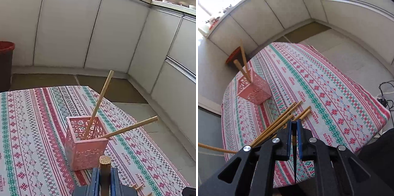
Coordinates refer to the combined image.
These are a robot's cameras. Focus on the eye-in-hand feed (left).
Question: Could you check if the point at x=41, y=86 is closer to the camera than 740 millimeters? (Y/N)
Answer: N

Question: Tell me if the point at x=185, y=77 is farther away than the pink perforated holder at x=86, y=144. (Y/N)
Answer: Y

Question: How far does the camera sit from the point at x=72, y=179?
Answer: roughly 341 millimeters

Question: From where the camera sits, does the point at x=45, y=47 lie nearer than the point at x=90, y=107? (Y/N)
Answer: N

